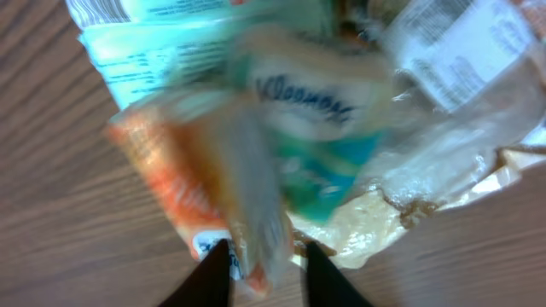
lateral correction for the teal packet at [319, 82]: right
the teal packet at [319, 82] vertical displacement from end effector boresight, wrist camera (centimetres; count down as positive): -5
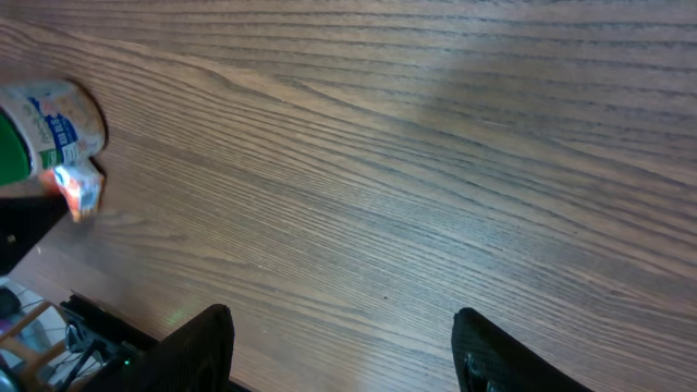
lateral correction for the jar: left
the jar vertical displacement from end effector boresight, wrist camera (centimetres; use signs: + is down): -1
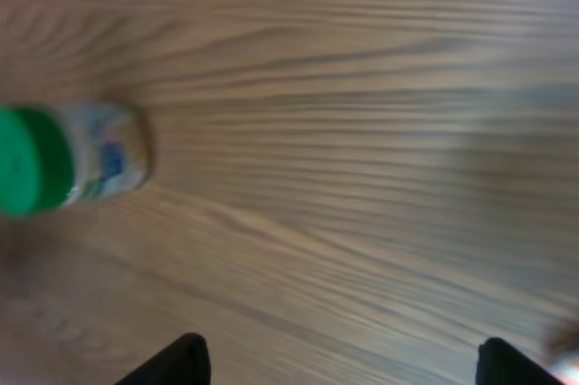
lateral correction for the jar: left
